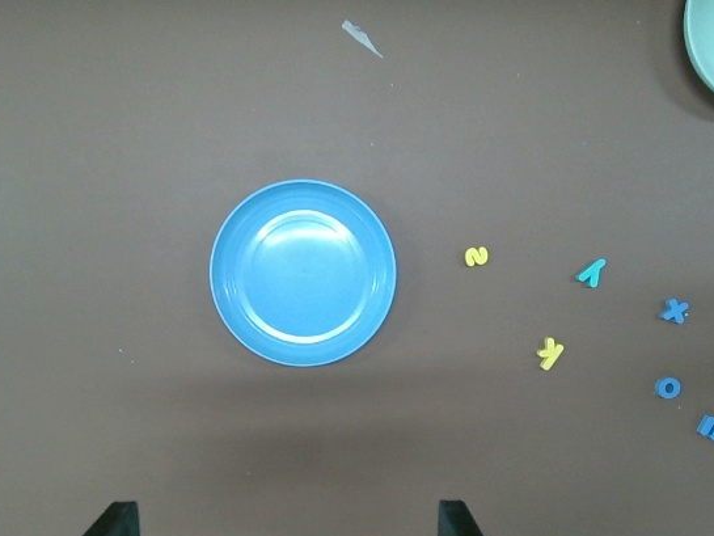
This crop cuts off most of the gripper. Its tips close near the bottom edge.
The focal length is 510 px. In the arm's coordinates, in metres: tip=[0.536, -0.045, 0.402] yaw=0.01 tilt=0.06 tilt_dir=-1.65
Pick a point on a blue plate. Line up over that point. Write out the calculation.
Blue plate: pixel (301, 258)
Spot straight below the gripper: (315, 324)
Gap right in the picture ≈ -0.013 m
Gap up in the picture ≈ 0.072 m
Picture right, in the arm's axes = (cos(yaw), sin(yaw)) = (cos(0.01), sin(0.01)) = (1.000, 0.010)
Picture up, in the arm's axes = (-sin(yaw), cos(yaw)) = (-0.010, 1.000)
Move = gap right · picture right + gap up · picture up = -0.013 · (1.000, 0.010) + 0.072 · (-0.010, 1.000) = (-0.014, 0.072) m
Goal = tip + move = (0.536, -0.045) + (-0.014, 0.072) = (0.522, 0.027) m
Distance to move = √((-0.014)² + 0.072²) = 0.073 m
Lined up already (within 0.02 m)? 0.073 ≥ 0.02, so no
